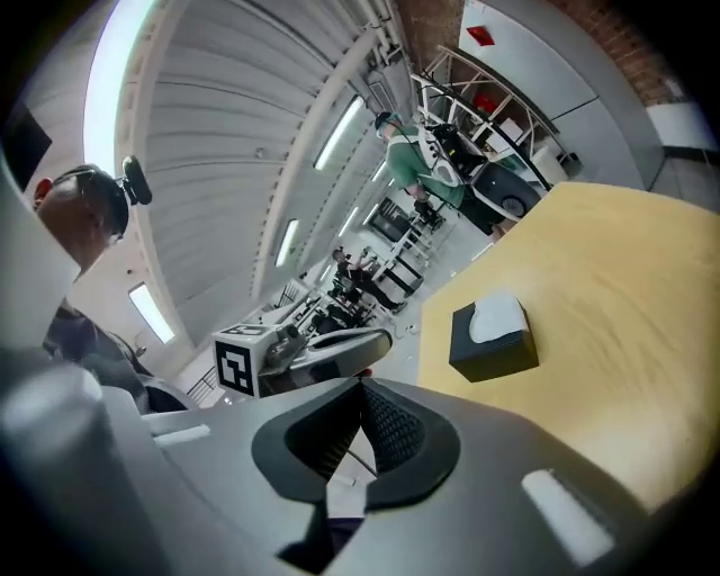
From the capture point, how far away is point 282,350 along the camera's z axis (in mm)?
171

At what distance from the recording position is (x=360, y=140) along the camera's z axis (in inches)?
114.89

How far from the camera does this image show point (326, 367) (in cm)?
15.7

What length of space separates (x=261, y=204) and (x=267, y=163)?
0.652 meters

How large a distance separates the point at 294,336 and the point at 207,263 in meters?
2.861

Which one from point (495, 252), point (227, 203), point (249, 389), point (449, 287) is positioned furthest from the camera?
point (227, 203)

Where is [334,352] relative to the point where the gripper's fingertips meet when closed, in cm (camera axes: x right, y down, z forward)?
(-1.9, 0.7, 5.4)

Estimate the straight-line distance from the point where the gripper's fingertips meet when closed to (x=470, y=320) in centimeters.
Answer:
22.8

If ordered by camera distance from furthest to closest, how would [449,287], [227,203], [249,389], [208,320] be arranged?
[208,320] → [227,203] → [449,287] → [249,389]

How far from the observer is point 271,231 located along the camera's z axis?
2.684 meters

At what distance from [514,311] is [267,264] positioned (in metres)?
3.851

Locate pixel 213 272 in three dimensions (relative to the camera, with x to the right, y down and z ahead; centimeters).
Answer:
(-236.9, -30.3, 221.2)

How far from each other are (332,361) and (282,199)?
9.421 feet

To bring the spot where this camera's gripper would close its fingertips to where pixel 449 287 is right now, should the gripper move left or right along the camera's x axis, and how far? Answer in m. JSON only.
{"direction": "right", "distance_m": 0.295}

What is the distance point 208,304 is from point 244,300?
4.067 feet

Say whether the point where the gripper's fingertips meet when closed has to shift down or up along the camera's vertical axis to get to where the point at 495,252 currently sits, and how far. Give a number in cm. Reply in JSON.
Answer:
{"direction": "up", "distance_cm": 16.3}

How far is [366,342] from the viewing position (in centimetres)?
16.6

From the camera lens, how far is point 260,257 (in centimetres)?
309.4

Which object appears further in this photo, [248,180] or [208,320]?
[208,320]

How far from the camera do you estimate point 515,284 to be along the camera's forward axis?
27.7 centimetres

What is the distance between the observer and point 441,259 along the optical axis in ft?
9.618

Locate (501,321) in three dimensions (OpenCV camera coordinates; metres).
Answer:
(0.187, 0.040, 0.188)

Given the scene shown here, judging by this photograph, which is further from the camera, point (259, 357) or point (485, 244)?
point (485, 244)

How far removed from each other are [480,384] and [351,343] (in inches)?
8.98

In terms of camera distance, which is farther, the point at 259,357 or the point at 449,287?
the point at 449,287

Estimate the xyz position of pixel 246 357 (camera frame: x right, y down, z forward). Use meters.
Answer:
(-0.111, 0.064, 0.141)

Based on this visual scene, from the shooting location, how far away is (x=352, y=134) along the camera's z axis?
2.572 meters
